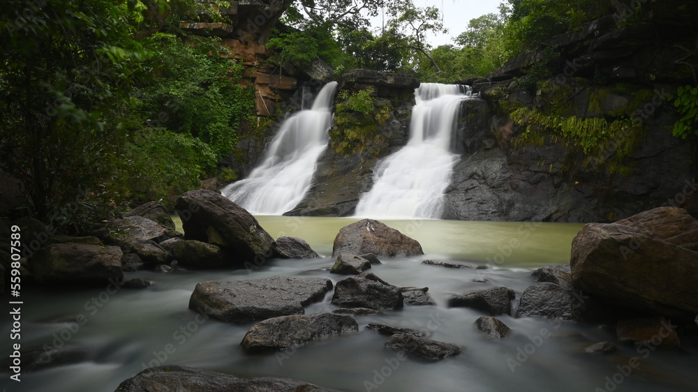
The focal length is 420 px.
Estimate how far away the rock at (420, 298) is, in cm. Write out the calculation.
Endpoints: (403, 300), (432, 298)
Real size ≈ 32.0 cm
Apparent size = √((432 - 403)² + (300 - 298)²) = 29 px
Depth = focal length × real size / apparent size = 420 × 32.0 / 29 = 463.4 cm
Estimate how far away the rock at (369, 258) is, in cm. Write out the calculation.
Endpoints: (360, 256), (380, 262)
Real size ≈ 34.1 cm
Apparent size = √((380 - 360)² + (262 - 256)²) = 21 px
Depth = focal length × real size / apparent size = 420 × 34.1 / 21 = 682.0 cm
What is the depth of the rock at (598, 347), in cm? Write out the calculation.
Endpoints: (584, 349), (616, 347)
Real size ≈ 26.2 cm
Apparent size = √((616 - 584)² + (349 - 347)²) = 32 px
Depth = focal length × real size / apparent size = 420 × 26.2 / 32 = 343.9 cm
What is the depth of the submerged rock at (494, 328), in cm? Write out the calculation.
Endpoints: (477, 318), (507, 335)
Real size ≈ 31.8 cm
Apparent size = √((507 - 477)² + (335 - 318)²) = 34 px
Depth = focal length × real size / apparent size = 420 × 31.8 / 34 = 392.8 cm
